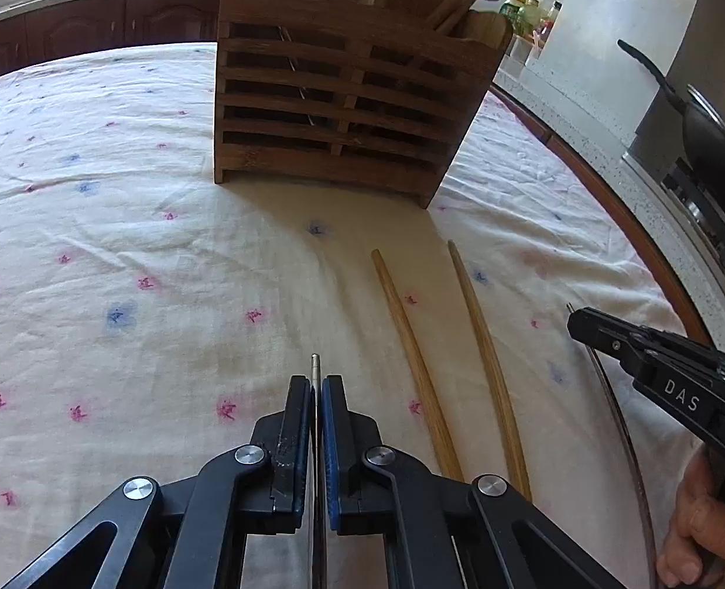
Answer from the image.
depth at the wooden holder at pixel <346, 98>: 168 mm
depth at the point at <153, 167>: 183 mm
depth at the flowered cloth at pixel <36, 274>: 117 mm
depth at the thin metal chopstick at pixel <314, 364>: 138 mm
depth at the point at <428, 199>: 234 mm
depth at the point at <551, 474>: 143 mm
